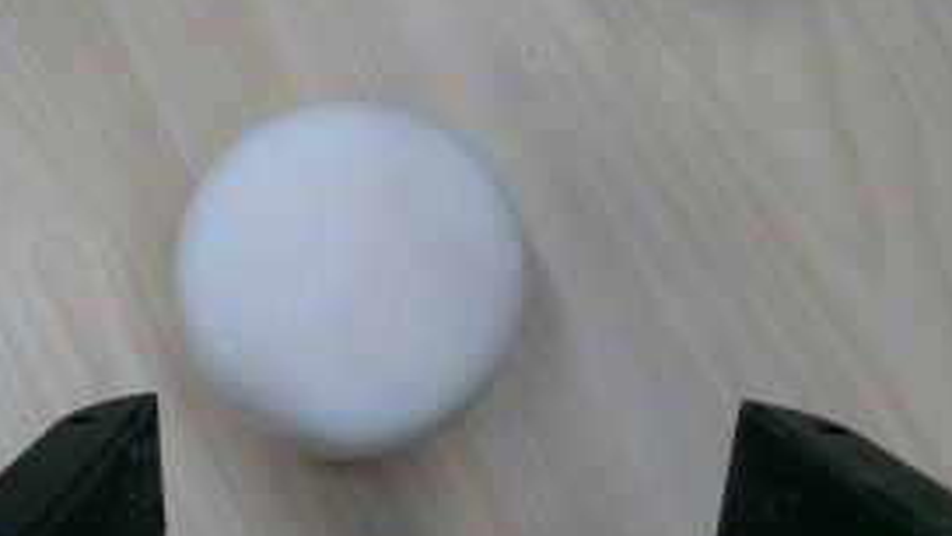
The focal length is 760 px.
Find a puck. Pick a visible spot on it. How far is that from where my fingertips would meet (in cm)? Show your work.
Where the fingertips would meet: at (426, 425), depth ≈ 11.2 cm
Puck: at (348, 299), depth ≈ 13.3 cm
Forward = object depth − fingertip depth = 13.3 − 11.2 = 2.1 cm
Right of the fingertips ≈ -1.2 cm
Down from the fingertips ≈ -2.1 cm
Straight-line distance = √(forward² + right² + down²) = √(2.1² + (-1.2)² + (-2.1)²) = 3.2 cm
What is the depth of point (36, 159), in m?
0.168
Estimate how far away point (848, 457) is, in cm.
7.8
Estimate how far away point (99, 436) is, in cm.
8.4
